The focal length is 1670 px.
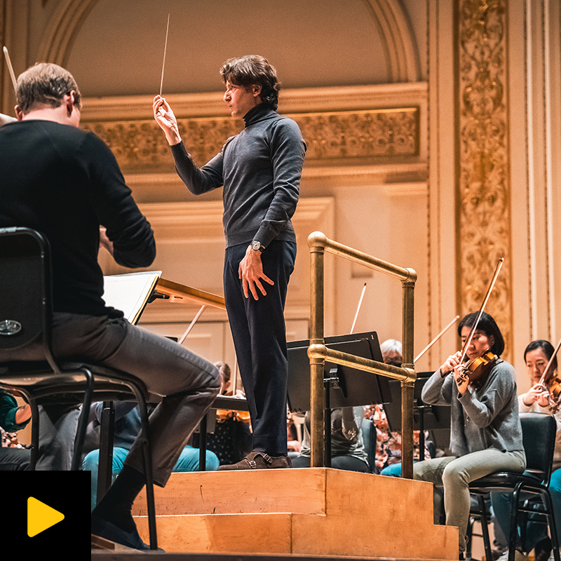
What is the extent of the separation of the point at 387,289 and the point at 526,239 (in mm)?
1108

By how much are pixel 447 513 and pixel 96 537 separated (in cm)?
369

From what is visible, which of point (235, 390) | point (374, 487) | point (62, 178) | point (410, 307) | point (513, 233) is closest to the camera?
point (62, 178)

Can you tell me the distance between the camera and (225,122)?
13047 millimetres

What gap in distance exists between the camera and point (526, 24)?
12.2 metres

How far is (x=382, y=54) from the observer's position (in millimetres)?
12812

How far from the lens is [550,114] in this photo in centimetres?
1189

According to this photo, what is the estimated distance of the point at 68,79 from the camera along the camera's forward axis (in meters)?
3.86

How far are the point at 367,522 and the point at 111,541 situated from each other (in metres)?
1.50

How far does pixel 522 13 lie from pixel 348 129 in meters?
1.56

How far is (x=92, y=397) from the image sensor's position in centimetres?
394

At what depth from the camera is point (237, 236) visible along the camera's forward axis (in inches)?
207

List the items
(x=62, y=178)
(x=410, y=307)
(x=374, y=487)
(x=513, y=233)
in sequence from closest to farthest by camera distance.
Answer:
(x=62, y=178), (x=374, y=487), (x=410, y=307), (x=513, y=233)

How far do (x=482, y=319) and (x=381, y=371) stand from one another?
221cm

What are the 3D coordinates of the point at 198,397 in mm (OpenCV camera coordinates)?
(-188, 270, 3854)

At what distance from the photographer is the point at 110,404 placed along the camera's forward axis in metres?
5.41

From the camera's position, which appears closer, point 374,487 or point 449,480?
point 374,487

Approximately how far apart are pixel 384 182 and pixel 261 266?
7.64 meters

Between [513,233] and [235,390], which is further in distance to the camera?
[513,233]

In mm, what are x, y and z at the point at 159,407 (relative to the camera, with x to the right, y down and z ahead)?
(-279, 294, 3863)

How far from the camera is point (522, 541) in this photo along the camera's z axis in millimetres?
7496

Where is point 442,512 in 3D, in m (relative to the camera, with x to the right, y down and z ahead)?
(0.79, 1.14, 8.23)

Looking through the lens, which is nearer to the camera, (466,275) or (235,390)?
(235,390)
